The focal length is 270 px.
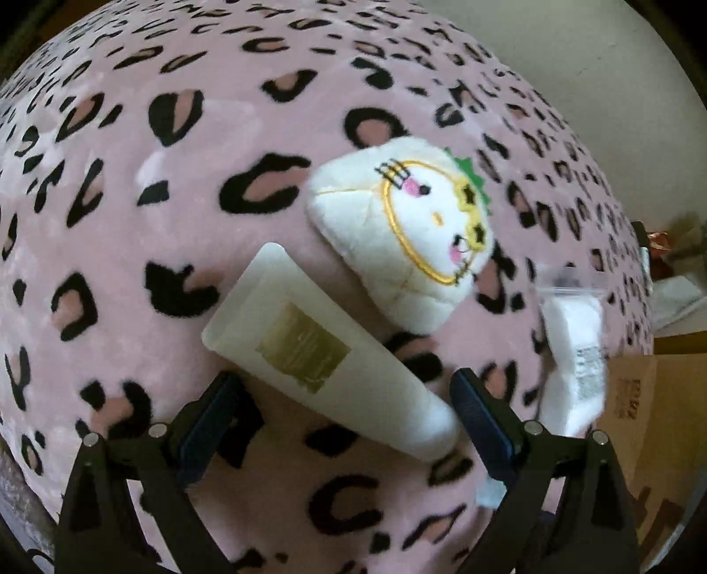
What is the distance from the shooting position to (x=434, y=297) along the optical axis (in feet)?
0.30

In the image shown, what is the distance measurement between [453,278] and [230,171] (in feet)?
0.33

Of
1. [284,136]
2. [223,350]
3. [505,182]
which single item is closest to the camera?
[223,350]

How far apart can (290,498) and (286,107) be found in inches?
7.07

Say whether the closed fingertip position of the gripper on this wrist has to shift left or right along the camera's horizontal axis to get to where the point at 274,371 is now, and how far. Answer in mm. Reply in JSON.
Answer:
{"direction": "left", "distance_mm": 23}

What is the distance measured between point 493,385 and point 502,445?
67 millimetres

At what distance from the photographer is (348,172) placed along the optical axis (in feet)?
0.28

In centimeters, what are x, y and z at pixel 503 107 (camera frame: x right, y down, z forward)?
(15.9, -19.1, 19.3)

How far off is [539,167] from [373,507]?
0.28 meters

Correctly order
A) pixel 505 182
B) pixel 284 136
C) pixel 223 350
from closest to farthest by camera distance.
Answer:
1. pixel 223 350
2. pixel 284 136
3. pixel 505 182

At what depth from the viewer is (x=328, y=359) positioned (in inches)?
3.34

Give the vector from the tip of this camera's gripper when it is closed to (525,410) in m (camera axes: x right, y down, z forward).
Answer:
(0.111, 0.036, 0.001)

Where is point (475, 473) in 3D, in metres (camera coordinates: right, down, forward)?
(0.072, 0.099, 0.115)

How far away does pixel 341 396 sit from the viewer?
8.7 cm

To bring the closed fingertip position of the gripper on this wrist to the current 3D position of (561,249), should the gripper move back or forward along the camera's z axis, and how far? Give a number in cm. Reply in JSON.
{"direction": "forward", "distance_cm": 3.1}

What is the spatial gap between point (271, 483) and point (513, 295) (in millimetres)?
154

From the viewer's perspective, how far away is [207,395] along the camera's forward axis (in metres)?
0.08

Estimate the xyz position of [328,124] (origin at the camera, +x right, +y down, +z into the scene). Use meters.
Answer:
(-0.009, -0.082, 0.112)

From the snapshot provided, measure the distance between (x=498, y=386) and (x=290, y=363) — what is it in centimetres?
11.0

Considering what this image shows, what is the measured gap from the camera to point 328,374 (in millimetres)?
85

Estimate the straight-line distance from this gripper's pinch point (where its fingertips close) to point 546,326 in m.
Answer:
0.12

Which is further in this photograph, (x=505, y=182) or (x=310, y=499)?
(x=505, y=182)

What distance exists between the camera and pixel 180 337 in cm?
8.9

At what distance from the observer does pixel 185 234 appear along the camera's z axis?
0.09m

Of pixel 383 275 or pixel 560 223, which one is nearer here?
pixel 383 275

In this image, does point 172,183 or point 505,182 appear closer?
point 172,183

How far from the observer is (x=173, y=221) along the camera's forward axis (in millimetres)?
92
